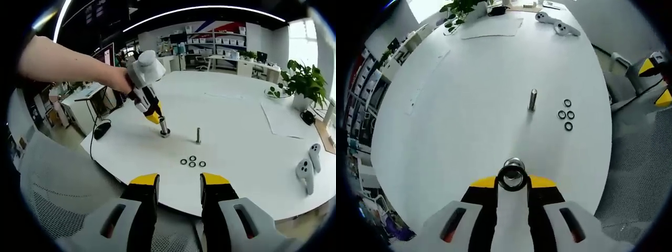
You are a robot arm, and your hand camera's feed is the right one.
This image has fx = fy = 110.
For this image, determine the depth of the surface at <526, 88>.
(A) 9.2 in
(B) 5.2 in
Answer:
A
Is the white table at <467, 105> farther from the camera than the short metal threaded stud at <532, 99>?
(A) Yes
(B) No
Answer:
A
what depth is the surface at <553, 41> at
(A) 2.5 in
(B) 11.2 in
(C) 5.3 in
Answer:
B
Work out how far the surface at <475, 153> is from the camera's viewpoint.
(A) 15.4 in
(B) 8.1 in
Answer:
B
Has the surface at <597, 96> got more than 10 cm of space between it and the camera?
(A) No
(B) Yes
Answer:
B
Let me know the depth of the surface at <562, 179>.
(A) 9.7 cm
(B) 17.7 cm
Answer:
B
